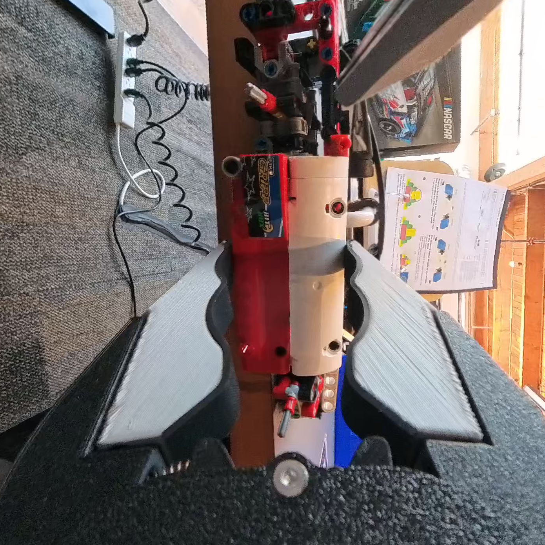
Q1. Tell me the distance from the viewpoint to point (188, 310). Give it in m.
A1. 0.09 m.

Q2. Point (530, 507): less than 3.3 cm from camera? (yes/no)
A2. No.

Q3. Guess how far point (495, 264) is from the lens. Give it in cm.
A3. 87 cm.

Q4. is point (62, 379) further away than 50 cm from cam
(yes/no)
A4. Yes.

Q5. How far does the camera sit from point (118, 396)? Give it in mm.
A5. 71 mm.

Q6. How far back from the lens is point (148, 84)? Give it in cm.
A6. 111 cm.

